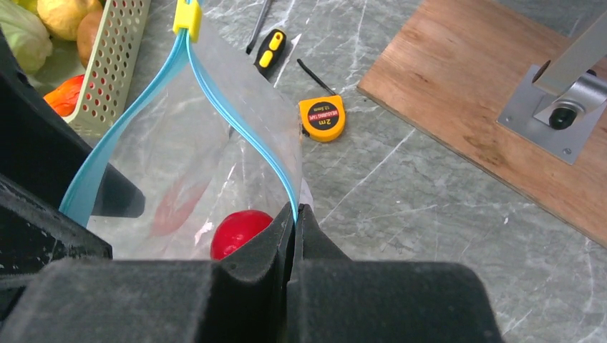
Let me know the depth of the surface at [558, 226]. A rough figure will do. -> 365 millimetres
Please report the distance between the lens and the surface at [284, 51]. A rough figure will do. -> 448 millimetres
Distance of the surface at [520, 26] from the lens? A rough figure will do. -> 422 millimetres
